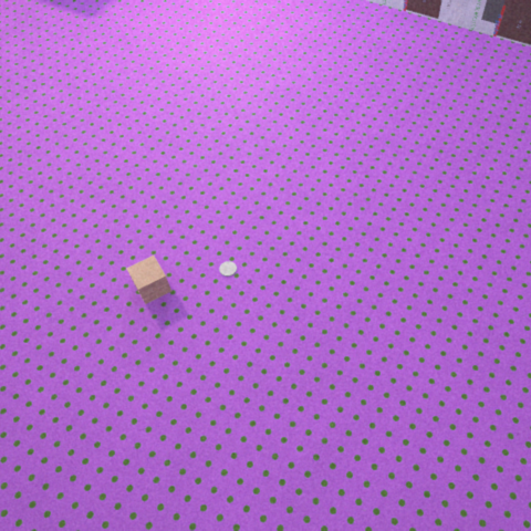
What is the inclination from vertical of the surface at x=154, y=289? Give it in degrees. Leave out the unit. 1
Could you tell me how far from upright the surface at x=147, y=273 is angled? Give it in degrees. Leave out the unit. 90
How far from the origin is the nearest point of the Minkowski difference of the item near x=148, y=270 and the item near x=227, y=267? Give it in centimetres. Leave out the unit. 7.2
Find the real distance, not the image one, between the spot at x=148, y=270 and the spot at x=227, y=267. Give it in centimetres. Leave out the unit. 11.1
